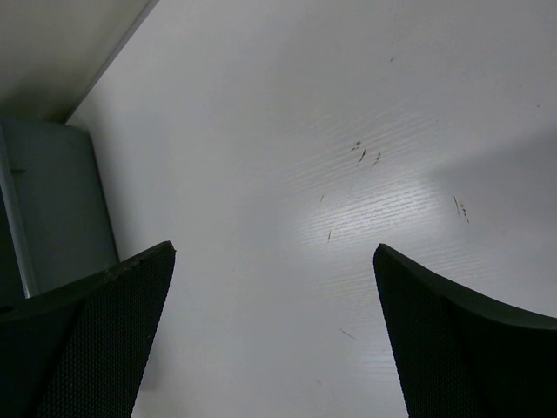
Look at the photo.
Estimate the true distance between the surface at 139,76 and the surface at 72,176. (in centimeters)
My estimate is 21.1 centimeters.
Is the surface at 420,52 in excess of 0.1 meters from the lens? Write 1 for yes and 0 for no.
1
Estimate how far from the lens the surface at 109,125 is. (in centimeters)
Somewhere near 56.4 centimeters.
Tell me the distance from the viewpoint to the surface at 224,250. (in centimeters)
It's about 42.3 centimeters away.
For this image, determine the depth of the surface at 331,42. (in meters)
0.301 meters from the camera.
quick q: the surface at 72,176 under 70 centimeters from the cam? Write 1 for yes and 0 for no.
1
